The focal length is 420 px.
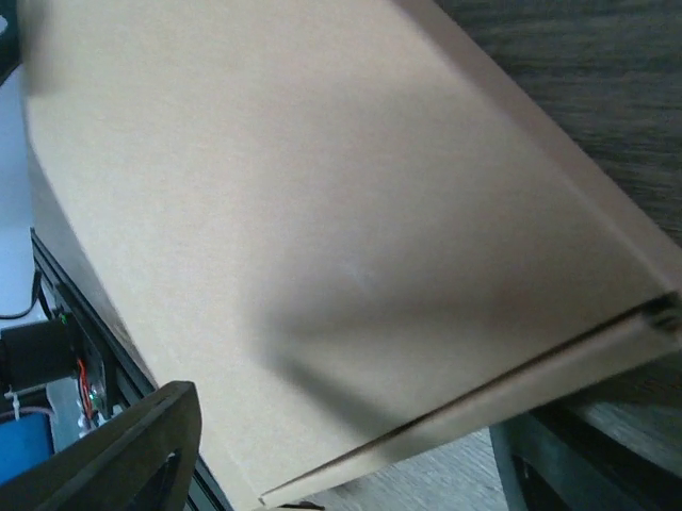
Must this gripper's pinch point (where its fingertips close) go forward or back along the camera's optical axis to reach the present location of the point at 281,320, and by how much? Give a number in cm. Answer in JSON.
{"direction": "forward", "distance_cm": 3.4}

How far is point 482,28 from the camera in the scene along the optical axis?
0.094 metres

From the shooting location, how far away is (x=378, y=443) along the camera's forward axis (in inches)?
4.47

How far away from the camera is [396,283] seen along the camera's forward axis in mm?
95

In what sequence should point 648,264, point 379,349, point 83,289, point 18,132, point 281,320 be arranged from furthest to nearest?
point 18,132 > point 83,289 > point 281,320 > point 379,349 > point 648,264

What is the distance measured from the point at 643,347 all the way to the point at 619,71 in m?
0.051

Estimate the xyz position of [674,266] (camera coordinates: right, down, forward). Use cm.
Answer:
(5.3, 0.2, 6.6)

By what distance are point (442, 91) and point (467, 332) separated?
0.048 metres

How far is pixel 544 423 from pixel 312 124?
0.265ft

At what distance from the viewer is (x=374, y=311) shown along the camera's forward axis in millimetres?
101

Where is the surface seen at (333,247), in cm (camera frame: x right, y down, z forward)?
(-0.2, -0.2, 10.6)

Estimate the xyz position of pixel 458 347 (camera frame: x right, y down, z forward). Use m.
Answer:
(0.025, 0.019, 0.087)

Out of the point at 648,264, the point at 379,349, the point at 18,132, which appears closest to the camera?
the point at 648,264

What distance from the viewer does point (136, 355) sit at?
0.318 meters

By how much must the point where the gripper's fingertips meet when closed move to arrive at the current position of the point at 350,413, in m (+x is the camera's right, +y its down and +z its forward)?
(0.002, 0.010, 0.022)

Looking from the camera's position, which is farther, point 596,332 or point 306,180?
point 306,180

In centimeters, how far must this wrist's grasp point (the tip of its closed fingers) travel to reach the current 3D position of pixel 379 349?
1.6

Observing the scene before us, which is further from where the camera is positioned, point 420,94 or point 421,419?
point 421,419

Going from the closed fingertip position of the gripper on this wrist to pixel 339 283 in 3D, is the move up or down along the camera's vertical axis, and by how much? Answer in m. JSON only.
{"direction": "up", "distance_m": 0.027}

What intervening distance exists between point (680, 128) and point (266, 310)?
11.1 cm

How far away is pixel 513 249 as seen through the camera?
75 mm

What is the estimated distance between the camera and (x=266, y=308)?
0.133 meters

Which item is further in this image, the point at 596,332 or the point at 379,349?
the point at 379,349

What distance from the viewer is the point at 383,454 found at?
11.3cm

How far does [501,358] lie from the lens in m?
0.081

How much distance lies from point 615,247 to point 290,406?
0.351 feet

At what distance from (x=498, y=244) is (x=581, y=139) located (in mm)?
29
